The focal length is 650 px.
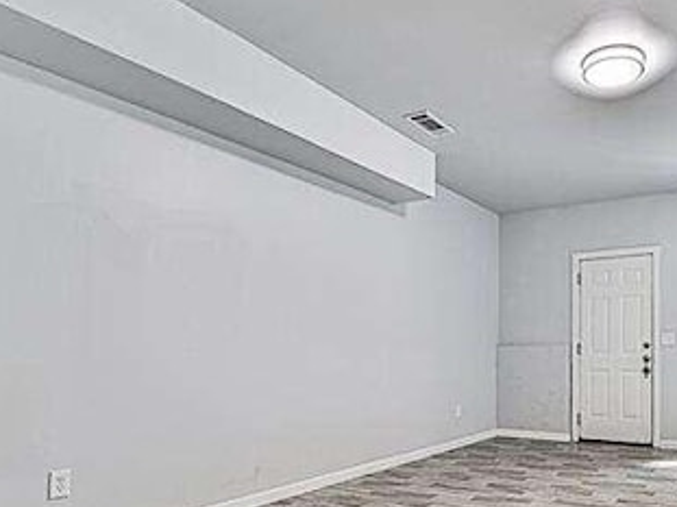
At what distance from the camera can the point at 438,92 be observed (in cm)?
418

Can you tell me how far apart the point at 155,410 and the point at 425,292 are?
301cm

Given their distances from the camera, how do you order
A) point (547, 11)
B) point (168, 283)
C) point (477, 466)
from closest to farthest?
point (547, 11), point (168, 283), point (477, 466)

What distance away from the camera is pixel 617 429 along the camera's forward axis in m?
6.20

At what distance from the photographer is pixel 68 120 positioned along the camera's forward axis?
3.43 m

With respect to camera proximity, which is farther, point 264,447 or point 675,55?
point 264,447

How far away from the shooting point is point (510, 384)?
703 cm

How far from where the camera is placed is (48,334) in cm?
324

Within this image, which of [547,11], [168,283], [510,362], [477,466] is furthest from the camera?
[510,362]

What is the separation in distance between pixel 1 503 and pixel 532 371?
5295 millimetres

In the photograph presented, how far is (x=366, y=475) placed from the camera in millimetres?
4971

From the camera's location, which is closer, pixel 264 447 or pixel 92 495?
pixel 92 495

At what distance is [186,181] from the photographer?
3.95m

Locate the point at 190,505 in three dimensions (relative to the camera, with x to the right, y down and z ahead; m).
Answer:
(-0.81, 1.44, 3.74)

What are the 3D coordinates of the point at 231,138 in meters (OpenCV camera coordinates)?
(-0.59, -0.66, 4.15)

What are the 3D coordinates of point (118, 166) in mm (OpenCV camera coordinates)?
(-1067, -415, 3625)

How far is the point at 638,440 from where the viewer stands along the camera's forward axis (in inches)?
237

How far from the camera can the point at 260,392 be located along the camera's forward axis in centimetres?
425

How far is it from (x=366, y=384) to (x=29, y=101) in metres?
2.98

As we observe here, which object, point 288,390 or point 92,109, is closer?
point 92,109

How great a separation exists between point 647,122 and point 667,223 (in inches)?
87.1

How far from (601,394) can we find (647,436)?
2.08 ft

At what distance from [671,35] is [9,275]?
332cm
